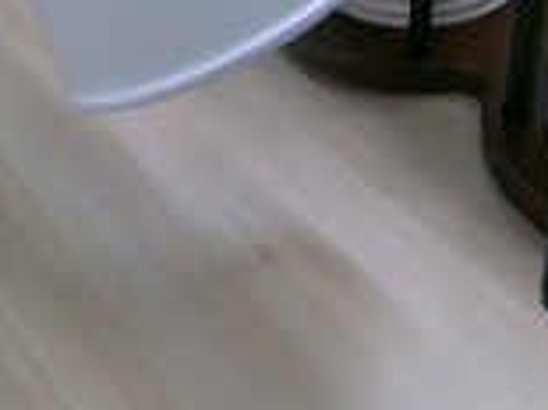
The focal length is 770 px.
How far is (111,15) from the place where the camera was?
0.135 m

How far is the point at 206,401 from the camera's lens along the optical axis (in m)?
0.187

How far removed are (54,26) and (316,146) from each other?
4.30 inches

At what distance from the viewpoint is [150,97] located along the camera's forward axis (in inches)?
5.54

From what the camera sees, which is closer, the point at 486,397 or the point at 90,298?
the point at 486,397

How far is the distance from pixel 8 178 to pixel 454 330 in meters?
0.141

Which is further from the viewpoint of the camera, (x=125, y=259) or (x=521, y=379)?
(x=125, y=259)

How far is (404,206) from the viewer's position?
21.9cm

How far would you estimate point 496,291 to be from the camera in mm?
199

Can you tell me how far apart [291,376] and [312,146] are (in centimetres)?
7.5

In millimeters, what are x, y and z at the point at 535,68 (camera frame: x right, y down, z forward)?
(67, -36, 207)

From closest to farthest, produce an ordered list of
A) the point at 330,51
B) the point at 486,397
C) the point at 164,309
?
the point at 486,397, the point at 164,309, the point at 330,51

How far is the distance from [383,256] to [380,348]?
0.027 m

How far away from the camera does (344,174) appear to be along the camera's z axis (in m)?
0.228

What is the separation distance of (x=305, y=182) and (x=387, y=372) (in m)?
0.062

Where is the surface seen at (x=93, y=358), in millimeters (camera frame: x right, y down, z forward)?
(-46, 39, 196)

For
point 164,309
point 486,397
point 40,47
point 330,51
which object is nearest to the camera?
point 486,397

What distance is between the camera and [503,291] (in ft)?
0.653

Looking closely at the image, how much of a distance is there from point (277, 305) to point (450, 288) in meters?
0.043

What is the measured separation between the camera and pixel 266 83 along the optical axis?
257mm

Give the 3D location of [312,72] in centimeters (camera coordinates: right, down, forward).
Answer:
(1.2, -4.4, 25.8)

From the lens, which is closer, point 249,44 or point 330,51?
point 249,44

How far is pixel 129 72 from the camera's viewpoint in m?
0.140
